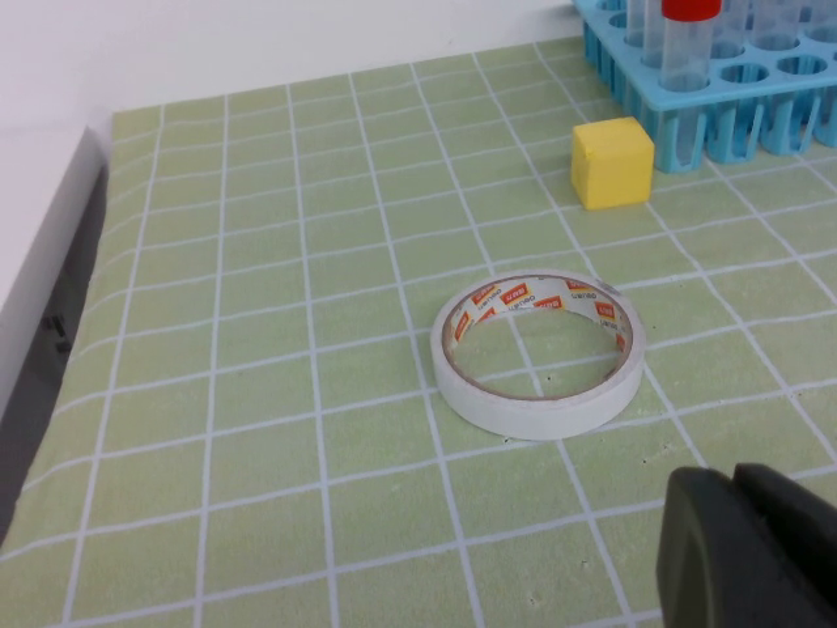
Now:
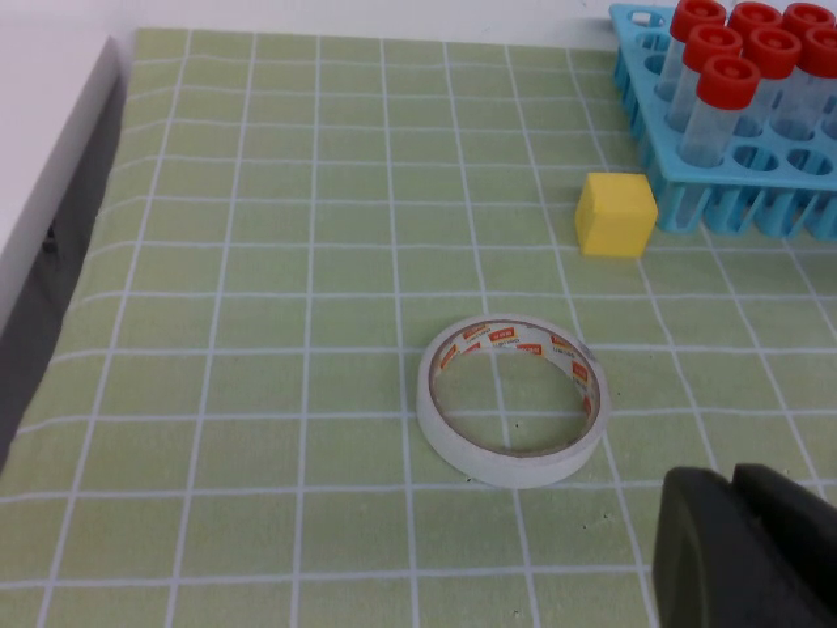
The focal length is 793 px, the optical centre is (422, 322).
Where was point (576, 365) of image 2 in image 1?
[599, 305]
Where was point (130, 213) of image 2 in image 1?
[119, 267]
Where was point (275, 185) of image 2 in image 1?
[261, 214]
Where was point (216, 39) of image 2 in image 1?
[189, 107]
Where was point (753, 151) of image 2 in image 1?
[740, 68]
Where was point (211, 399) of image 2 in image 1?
[218, 416]
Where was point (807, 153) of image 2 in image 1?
[797, 59]
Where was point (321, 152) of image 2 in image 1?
[303, 177]
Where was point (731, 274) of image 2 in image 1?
[749, 195]
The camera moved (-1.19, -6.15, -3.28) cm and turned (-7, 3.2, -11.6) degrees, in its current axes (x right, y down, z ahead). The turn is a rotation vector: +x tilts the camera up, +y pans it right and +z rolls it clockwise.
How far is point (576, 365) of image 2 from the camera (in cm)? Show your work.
Same point in image 1: (599, 305)
Lens distortion: small
With the camera's turn undone = (599, 305) rotated by (7, -3.2, 11.6) degrees = (564, 240)
Parallax in y = 240 - 365 = -125 px
Pixels from centre = 240 - 322 = -82 px
Depth = (focal length * move down - pixels from centre * move ahead) / parallax = (793 * (-6.15) - (-82) * (-3.28)) / (-125) = (-4876.95 - 268.96) / (-125) = -5145.91 / (-125) = 41.2 cm
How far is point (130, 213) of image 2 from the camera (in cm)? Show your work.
Same point in image 1: (119, 267)
Lens distortion: small
With the camera's turn undone = (119, 267) rotated by (7, -3.2, 11.6) degrees = (88, 99)
Parallax in y = 99 - 213 = -114 px
Pixels from centre = 99 - 322 = -223 px
Depth = (focal length * move down - pixels from centre * move ahead) / parallax = (793 * (-6.15) - (-223) * (-3.28)) / (-114) = (-4876.95 - 731.44) / (-114) = -5608.39 / (-114) = 49.2 cm
